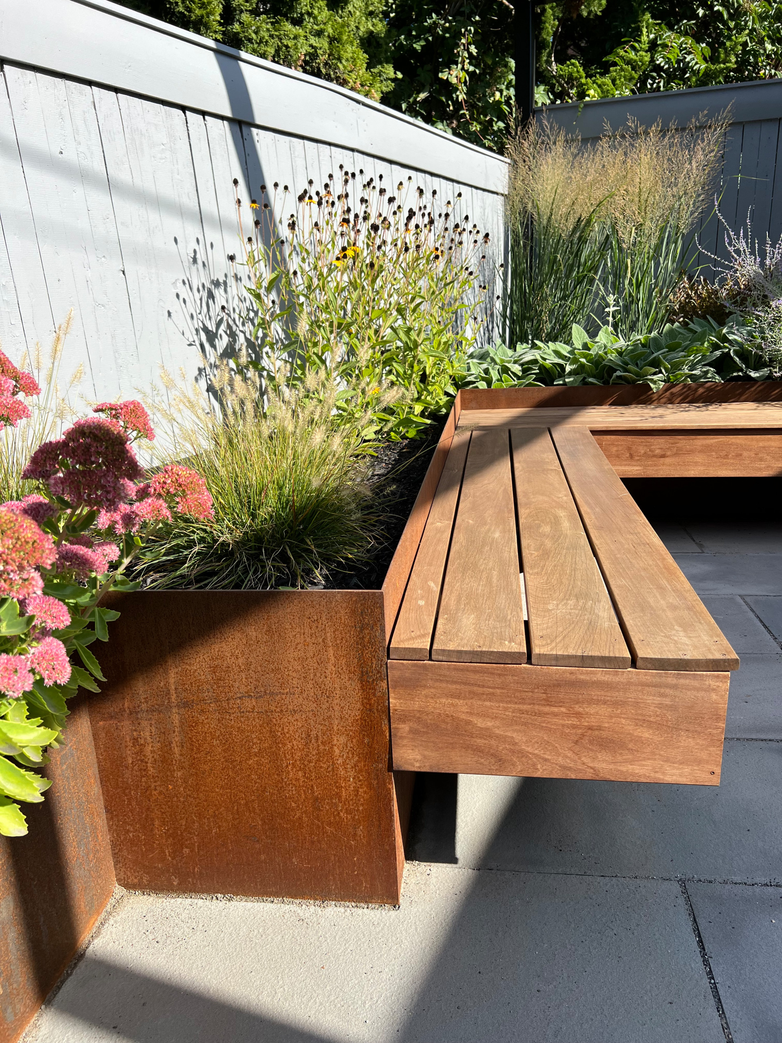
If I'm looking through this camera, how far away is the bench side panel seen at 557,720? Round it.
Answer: 1.6 m
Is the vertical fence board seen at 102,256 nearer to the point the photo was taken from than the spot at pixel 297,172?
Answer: Yes
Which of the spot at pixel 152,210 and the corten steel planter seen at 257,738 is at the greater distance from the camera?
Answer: The spot at pixel 152,210
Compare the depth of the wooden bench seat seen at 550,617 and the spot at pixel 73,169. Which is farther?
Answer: The spot at pixel 73,169
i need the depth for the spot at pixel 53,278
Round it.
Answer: 2.0 m
